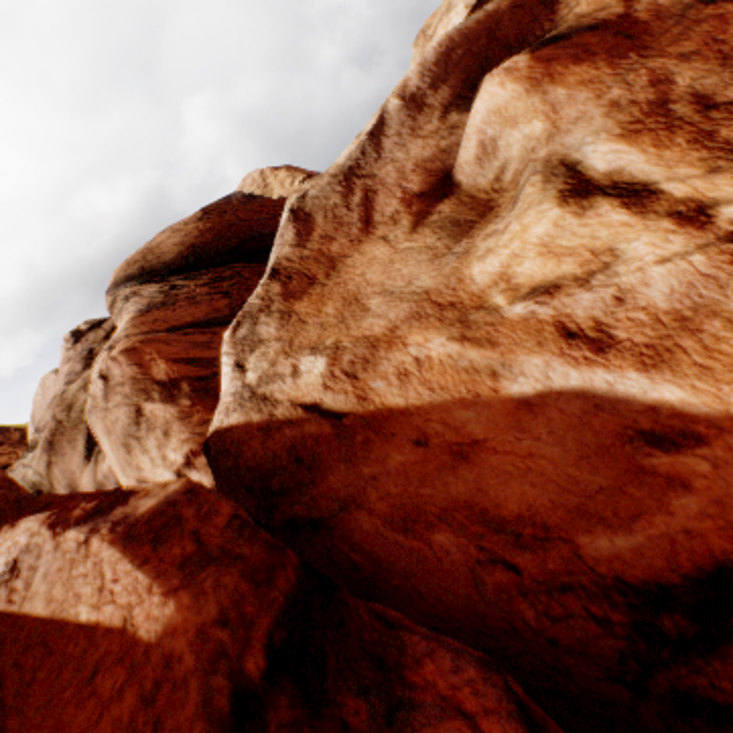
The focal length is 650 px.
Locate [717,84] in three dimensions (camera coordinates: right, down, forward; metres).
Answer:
(3.18, -2.60, 5.95)

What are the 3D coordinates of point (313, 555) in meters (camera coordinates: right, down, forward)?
(-0.52, 1.71, 6.36)

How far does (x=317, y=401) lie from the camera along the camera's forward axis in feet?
21.8

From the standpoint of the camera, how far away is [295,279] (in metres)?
7.78

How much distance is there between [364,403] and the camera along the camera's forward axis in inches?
255

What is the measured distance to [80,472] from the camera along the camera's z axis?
13046 millimetres

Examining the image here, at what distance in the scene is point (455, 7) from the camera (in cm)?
830

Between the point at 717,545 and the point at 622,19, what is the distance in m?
5.09

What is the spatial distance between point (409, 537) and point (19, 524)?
3.05m

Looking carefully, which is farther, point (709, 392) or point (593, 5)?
point (593, 5)

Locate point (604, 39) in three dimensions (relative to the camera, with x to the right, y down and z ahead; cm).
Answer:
(243, -338, 654)

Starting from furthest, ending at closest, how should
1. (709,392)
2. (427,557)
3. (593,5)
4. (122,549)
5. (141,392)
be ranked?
1. (141,392)
2. (593,5)
3. (427,557)
4. (709,392)
5. (122,549)

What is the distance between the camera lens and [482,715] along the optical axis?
3427mm

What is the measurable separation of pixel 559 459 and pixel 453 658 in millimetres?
2232

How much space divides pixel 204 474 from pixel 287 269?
3326 millimetres

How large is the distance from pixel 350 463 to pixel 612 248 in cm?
304

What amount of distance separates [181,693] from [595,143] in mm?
5681

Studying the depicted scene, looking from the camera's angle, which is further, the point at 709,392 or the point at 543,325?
the point at 543,325

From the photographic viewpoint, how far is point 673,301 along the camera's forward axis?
5.47 meters

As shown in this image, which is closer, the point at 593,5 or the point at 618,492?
the point at 618,492

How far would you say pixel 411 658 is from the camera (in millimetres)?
3798

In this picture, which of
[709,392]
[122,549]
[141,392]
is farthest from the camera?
[141,392]

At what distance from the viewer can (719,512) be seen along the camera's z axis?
498 cm
